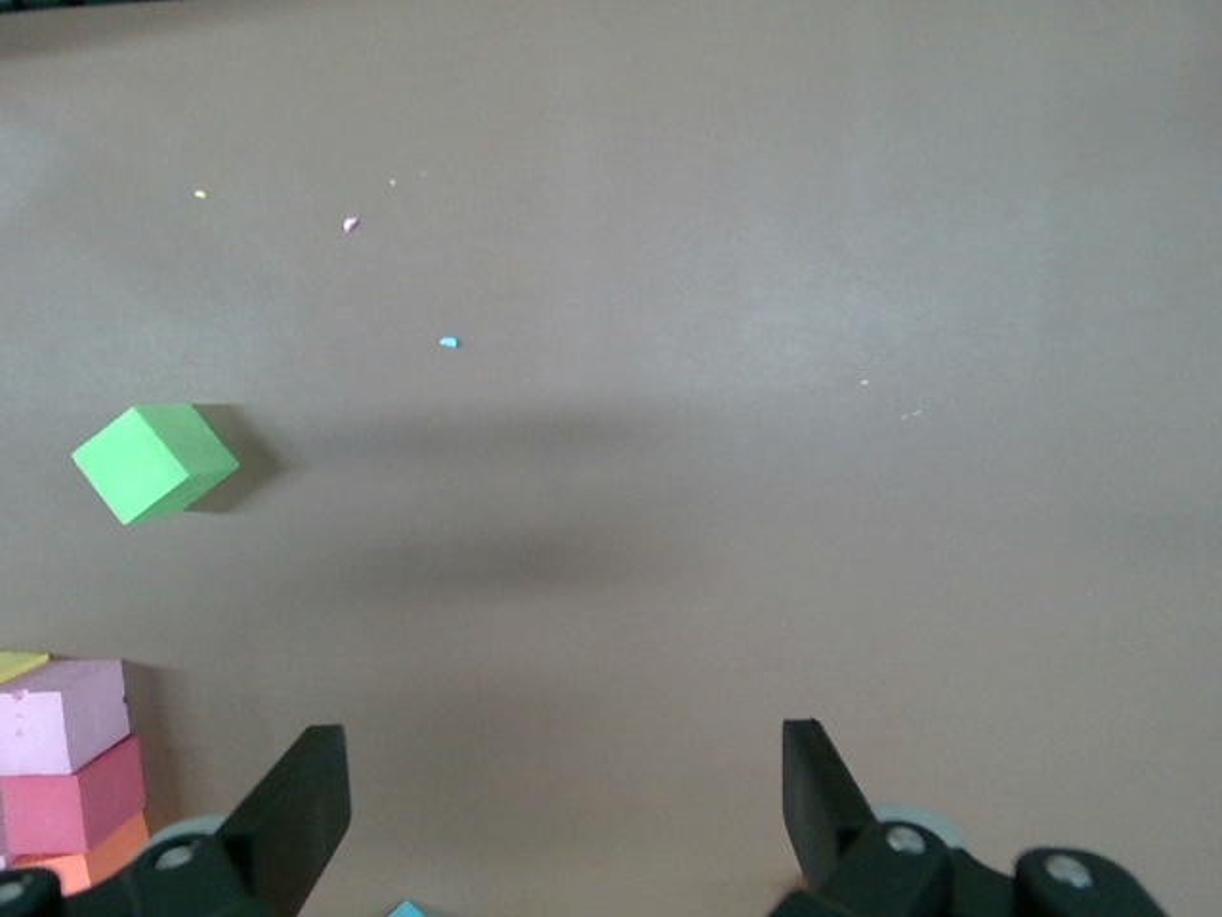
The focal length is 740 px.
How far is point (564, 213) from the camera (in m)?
0.50
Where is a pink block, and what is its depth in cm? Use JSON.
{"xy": [62, 711], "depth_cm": 51.3}
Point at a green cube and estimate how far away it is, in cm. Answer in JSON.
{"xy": [159, 457], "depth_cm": 48.3}
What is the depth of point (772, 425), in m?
0.51
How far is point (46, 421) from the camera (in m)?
0.55
